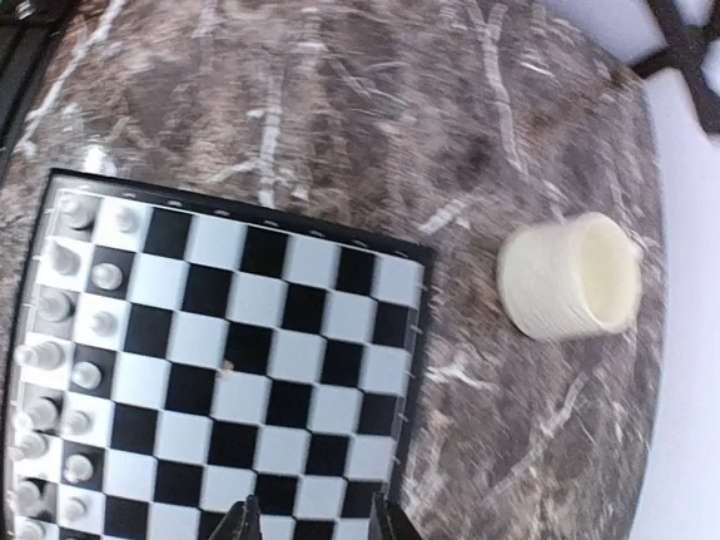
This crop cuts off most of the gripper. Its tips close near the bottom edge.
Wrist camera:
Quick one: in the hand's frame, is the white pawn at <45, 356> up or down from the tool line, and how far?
down by 4.3 centimeters
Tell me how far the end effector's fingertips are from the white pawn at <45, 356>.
21.7 centimeters
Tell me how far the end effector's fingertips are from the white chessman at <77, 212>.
23.6 centimeters
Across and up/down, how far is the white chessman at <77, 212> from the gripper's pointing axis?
left by 15.1 centimeters, up by 3.5 centimeters
